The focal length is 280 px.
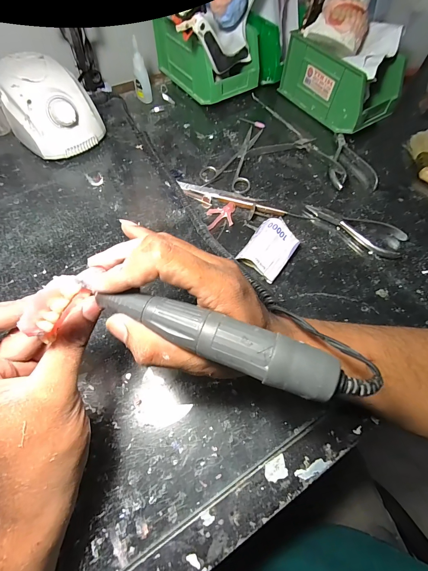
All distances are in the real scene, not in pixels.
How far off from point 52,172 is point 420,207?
51.4 cm

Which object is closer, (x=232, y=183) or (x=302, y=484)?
(x=302, y=484)

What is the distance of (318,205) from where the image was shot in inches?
14.89

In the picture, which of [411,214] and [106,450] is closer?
[106,450]

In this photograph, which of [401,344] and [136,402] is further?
[136,402]

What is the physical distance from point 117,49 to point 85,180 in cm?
27.1

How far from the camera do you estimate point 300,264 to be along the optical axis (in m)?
0.34

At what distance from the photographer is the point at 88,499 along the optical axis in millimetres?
223

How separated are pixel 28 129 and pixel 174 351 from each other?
38.3cm

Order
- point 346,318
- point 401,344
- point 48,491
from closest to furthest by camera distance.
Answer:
1. point 48,491
2. point 401,344
3. point 346,318

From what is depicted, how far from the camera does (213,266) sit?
165 millimetres

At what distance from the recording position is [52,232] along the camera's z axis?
1.129 ft

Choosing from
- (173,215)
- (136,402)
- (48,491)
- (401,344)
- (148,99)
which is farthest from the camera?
(148,99)

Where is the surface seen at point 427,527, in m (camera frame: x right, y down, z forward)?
(0.618, 0.701, 0.813)

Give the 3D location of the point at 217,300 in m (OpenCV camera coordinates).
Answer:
(0.002, 0.009, 0.163)

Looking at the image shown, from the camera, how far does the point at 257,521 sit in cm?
22.0

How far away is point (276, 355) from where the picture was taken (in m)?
0.14

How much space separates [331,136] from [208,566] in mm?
547

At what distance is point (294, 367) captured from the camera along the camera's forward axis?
0.468 feet

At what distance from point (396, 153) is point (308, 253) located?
0.27 meters

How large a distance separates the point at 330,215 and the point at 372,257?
2.89 inches

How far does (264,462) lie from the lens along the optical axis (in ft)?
0.79

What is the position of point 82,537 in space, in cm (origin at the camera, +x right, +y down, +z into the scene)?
(-9.8, 18.8, 20.9)
